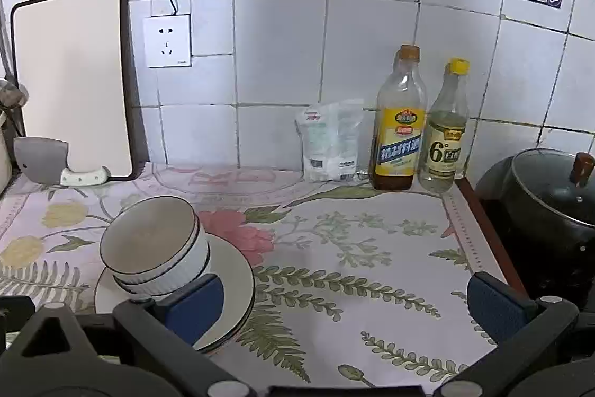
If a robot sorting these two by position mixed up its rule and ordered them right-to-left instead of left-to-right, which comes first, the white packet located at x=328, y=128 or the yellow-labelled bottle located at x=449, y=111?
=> The yellow-labelled bottle.
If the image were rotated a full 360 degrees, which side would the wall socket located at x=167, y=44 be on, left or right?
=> Left.
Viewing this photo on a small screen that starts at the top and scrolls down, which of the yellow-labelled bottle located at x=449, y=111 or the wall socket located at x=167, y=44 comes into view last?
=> The yellow-labelled bottle.
